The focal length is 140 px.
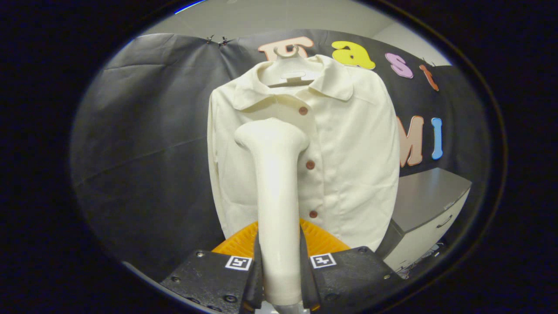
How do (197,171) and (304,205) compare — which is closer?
(304,205)

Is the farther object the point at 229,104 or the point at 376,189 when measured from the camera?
the point at 229,104

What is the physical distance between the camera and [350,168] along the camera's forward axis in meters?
0.22

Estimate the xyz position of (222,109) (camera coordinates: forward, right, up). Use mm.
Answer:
(252, -120, 123)

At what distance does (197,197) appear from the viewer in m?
0.40

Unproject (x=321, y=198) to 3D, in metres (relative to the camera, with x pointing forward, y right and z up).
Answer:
(0.233, 0.066, -0.070)

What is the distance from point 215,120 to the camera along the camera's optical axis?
0.26 metres

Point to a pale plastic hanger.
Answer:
(290,72)

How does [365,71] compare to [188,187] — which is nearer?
[365,71]

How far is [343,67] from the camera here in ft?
0.68

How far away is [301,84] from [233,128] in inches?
6.31

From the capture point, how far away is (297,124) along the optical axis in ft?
0.75

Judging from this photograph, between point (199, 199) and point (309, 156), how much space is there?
0.39 m

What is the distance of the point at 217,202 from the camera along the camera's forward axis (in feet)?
0.98

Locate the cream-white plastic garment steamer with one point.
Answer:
[277,196]

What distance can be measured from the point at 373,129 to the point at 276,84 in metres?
0.20

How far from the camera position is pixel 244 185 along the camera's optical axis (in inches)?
10.14

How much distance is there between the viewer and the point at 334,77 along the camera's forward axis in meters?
0.20

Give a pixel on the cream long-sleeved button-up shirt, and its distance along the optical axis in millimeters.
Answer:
(348, 165), 222 millimeters

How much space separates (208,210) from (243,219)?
0.759ft
